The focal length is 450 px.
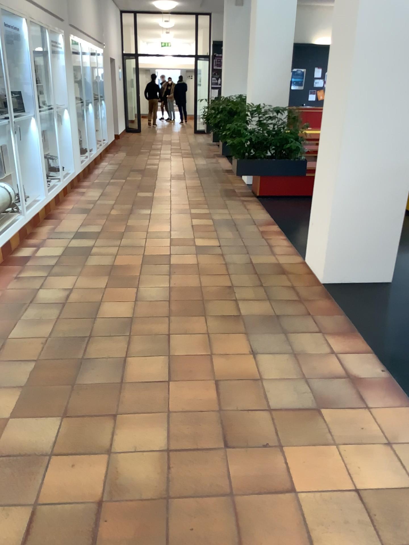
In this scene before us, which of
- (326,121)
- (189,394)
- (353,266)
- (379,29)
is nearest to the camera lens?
(189,394)

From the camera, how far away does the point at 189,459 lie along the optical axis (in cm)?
193

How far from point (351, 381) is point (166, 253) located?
2244mm

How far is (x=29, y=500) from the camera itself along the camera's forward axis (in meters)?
1.73

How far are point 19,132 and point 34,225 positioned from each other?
38.3 inches

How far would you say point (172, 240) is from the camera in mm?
4547

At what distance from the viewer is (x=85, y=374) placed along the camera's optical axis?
8.16 ft

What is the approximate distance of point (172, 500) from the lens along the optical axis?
5.71ft

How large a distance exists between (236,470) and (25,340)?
160 centimetres

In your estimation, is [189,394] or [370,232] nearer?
[189,394]

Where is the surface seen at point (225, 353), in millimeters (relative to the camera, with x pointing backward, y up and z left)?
(-2725, -525, -134)

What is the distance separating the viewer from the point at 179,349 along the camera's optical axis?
2.76 metres

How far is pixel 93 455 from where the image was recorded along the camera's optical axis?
6.36 feet

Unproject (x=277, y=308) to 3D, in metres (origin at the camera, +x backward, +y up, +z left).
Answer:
(-3.29, -0.31, -0.53)

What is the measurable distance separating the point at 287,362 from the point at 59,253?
2527 mm

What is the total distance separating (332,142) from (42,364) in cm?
253

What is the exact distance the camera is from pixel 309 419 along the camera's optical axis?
219cm

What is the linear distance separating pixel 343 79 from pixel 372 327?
1.75 m

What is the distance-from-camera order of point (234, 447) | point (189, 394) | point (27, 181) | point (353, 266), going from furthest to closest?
point (27, 181)
point (353, 266)
point (189, 394)
point (234, 447)

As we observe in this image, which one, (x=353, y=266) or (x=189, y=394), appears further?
(x=353, y=266)

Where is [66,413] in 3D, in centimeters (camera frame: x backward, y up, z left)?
(-219, -71, 67)

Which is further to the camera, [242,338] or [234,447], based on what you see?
[242,338]

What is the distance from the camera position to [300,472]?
1.88 m
